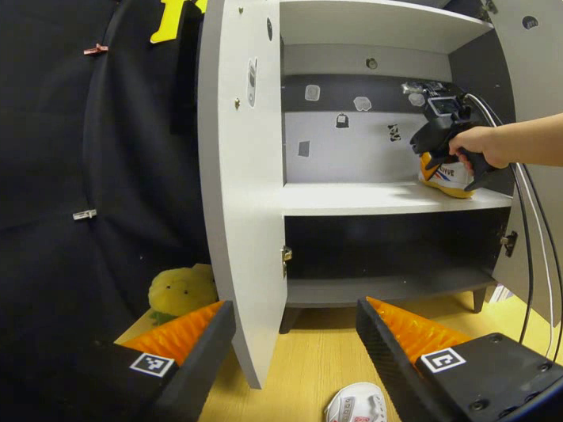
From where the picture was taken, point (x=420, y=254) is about 56.0 centimeters away.
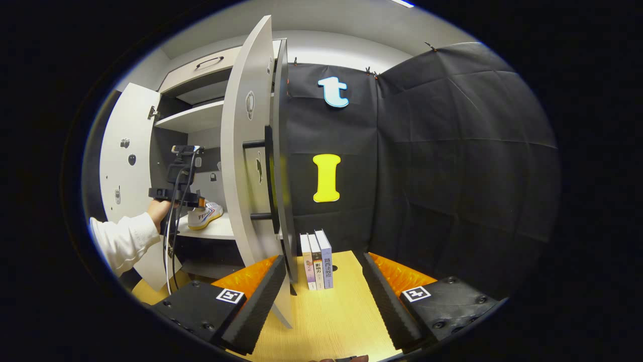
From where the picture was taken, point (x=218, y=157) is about 61.8 centimeters away.
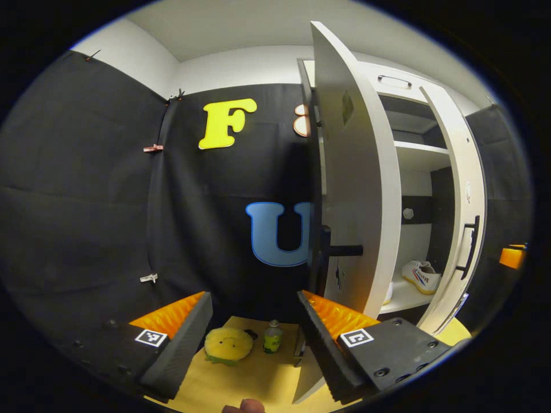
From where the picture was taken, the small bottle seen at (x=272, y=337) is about 50.1 centimeters away.
